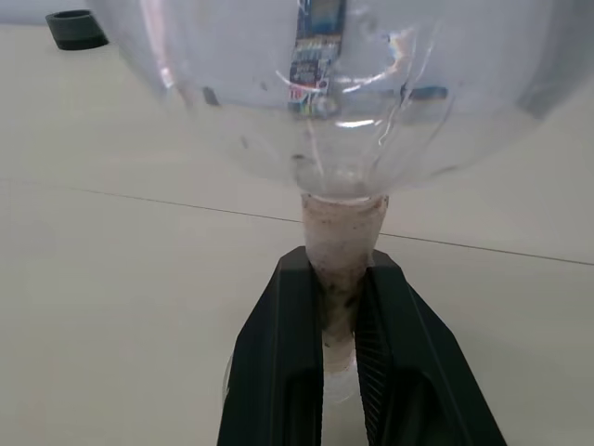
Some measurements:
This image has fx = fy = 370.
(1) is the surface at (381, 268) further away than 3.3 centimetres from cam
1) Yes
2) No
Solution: 1
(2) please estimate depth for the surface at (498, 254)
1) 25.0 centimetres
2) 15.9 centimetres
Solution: 2
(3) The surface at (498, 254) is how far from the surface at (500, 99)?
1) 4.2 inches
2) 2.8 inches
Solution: 1
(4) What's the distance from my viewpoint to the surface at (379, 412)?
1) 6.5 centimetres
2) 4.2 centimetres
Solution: 1
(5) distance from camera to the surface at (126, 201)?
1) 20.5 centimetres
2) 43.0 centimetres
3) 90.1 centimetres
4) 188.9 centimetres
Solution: 1
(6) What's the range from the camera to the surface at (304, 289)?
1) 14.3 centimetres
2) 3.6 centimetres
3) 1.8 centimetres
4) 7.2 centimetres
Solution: 4
